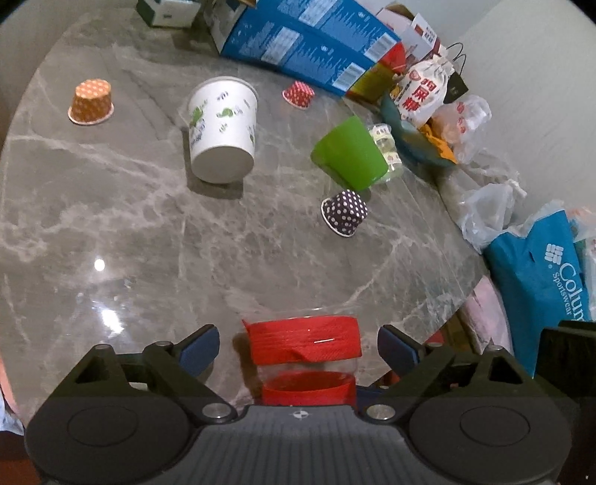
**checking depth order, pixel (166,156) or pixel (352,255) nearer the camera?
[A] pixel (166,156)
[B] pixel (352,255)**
A

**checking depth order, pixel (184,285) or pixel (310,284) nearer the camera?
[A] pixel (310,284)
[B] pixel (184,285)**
B

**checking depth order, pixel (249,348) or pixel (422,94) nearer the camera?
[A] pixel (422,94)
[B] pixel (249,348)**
B

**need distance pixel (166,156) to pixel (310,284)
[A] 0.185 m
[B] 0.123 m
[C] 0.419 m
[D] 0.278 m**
A

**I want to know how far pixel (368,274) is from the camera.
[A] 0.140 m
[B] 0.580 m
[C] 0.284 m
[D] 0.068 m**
C

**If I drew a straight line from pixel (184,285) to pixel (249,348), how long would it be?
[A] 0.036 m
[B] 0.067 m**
B

